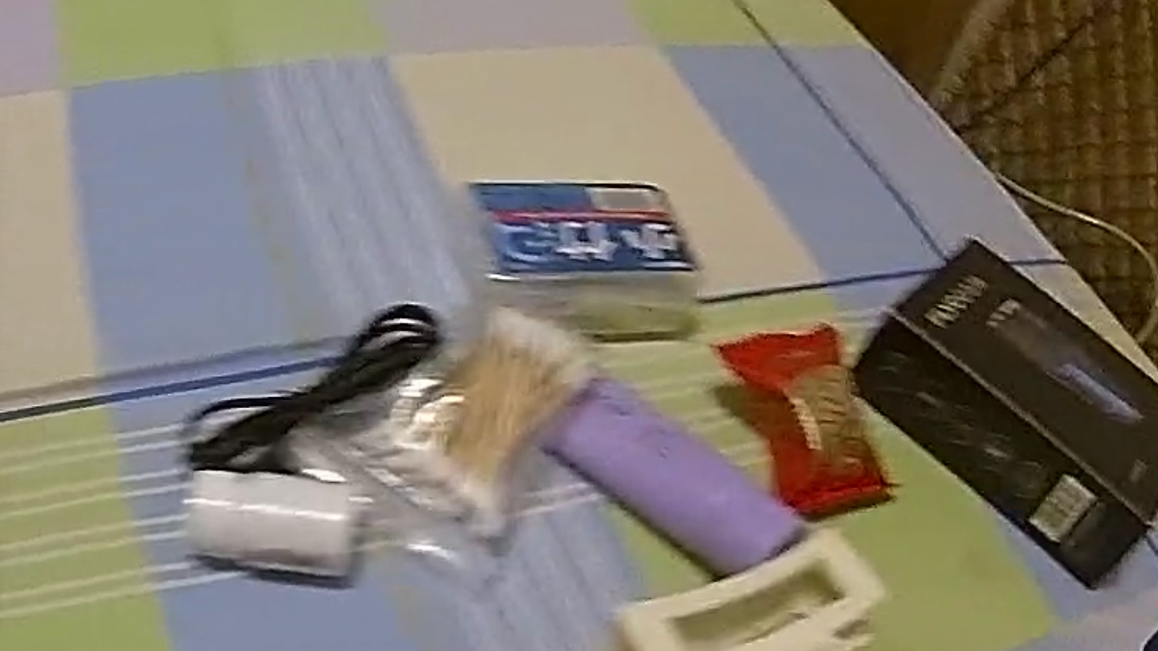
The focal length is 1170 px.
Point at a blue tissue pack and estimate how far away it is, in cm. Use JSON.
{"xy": [587, 243], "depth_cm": 39.6}
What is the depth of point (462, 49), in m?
0.510
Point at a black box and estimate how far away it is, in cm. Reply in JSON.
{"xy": [1019, 408], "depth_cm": 37.0}
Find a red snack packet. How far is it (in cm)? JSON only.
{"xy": [807, 424], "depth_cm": 37.0}
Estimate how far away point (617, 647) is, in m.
0.336
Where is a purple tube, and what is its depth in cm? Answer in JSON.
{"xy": [666, 471], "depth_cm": 35.4}
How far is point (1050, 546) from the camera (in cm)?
38.4
